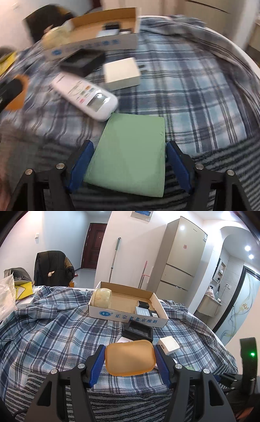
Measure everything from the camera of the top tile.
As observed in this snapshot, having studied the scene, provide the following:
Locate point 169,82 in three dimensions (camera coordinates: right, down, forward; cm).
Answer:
(5.9, -3.5, 17.5)

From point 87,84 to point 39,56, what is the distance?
27.2cm

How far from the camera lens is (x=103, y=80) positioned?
190mm

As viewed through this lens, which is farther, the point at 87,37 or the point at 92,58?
the point at 87,37

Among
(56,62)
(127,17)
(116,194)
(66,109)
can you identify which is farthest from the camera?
(127,17)

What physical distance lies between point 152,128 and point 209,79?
0.464 feet

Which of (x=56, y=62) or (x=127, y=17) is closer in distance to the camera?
(x=56, y=62)

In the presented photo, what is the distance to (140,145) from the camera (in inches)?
4.57

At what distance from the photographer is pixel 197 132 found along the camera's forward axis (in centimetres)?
13.3

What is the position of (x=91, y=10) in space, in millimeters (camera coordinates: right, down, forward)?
(-1201, -3058, 2797)

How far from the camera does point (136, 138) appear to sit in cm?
12.2

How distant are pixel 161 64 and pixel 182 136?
0.128 m

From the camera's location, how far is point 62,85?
0.578 feet

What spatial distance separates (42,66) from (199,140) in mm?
369

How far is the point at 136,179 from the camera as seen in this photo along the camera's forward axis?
90 millimetres

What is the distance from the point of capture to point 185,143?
0.421ft

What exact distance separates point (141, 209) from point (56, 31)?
0.347 meters

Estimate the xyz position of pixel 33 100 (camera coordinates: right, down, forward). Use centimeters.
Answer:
(-20.0, -1.3, 19.0)

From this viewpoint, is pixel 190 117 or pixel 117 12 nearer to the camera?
pixel 190 117

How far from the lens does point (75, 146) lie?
0.427ft

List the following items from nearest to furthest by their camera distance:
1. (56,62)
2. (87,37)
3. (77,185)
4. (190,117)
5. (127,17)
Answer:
(77,185) < (190,117) < (56,62) < (87,37) < (127,17)

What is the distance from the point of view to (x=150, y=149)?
0.112m

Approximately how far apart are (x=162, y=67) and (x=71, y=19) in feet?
1.175
